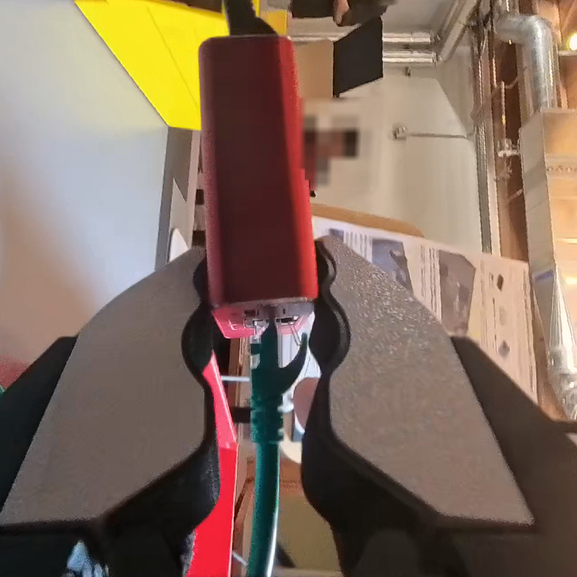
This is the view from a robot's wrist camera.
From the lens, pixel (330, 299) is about 10.4 centimetres away.
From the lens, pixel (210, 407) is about 7.9 centimetres away.
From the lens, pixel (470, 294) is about 75.3 centimetres away.
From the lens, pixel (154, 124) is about 51.0 centimetres away.
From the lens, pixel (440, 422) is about 7.8 centimetres away.
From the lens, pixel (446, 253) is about 74.4 centimetres away.
